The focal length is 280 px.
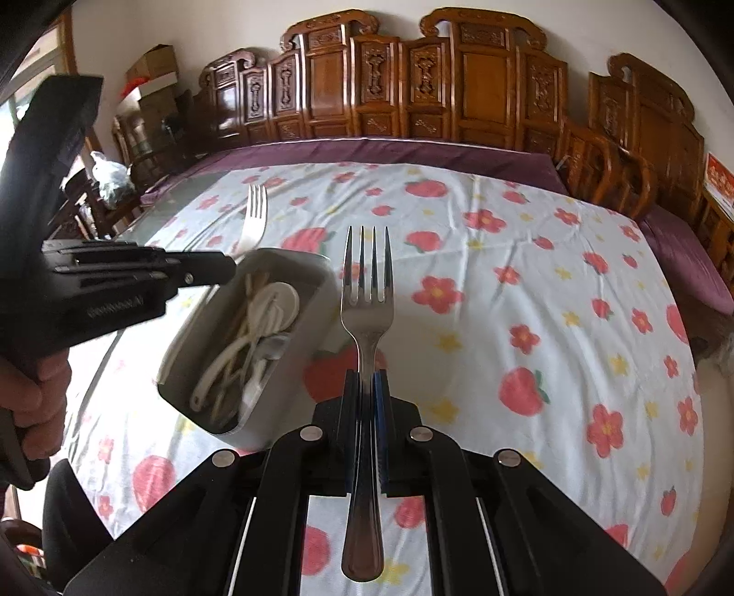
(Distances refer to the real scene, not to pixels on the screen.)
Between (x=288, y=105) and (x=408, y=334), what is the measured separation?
1.422 m

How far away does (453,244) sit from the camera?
36.9cm

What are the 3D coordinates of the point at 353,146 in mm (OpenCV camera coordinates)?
(-46, -659, 1004)

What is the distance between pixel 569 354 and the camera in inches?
9.49

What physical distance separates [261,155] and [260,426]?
128.7cm

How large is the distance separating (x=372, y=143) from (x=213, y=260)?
3.528 ft

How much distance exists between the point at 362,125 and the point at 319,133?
22.8 centimetres

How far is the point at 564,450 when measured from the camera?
182mm

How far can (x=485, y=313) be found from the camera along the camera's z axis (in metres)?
0.290

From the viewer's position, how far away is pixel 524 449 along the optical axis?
19.3 centimetres

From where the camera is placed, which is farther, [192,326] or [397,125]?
[397,125]

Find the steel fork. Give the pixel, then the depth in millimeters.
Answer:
[368,315], 147 millimeters

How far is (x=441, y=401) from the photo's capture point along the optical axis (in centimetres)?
23.5

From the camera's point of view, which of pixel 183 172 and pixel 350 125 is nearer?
pixel 350 125

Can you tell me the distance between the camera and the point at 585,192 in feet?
1.865

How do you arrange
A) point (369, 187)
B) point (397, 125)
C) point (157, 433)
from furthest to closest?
point (397, 125) → point (369, 187) → point (157, 433)

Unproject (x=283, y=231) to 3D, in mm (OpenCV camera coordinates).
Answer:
(-133, -128, 437)

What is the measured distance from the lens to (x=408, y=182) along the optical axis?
0.501m
